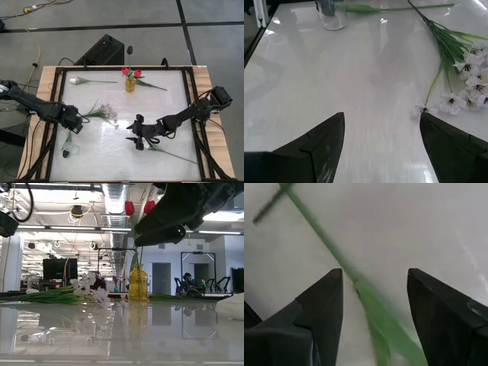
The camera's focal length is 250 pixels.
the green stem near column 311, row 222 camera depth: 18 cm
the green stem near column 311, row 222 side relative to gripper (left/right): left
